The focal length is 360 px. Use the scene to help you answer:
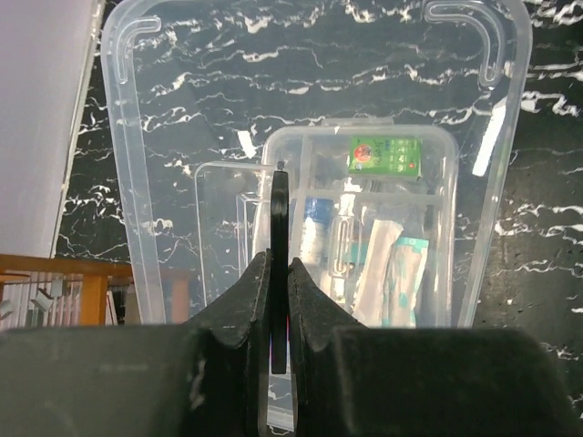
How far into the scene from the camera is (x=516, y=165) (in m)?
0.374

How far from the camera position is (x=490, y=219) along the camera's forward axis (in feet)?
1.218

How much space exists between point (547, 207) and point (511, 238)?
0.157 ft

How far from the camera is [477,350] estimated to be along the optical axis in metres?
0.032

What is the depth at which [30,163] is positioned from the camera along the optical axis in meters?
0.520

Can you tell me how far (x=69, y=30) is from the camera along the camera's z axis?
0.576 meters

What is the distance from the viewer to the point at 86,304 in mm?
307

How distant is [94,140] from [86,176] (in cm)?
5.7

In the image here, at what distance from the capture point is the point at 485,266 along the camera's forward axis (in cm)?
36.5

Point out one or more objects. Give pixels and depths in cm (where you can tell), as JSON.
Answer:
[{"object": "lid", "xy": [183, 109]}, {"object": "green packet", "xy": [384, 155], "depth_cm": 28.9}]

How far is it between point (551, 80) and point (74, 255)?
64.6 cm

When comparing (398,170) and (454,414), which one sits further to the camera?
(398,170)

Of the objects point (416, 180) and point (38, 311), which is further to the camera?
point (38, 311)

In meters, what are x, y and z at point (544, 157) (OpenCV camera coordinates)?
(0.270, -0.066, 0.368)

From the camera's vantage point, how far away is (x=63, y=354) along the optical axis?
32 millimetres

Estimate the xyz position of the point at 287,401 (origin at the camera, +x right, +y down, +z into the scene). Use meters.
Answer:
(0.003, 0.202, 0.398)

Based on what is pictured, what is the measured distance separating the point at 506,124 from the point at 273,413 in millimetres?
409

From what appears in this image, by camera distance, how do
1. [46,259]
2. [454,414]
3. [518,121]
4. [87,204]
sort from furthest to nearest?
[87,204]
[518,121]
[46,259]
[454,414]
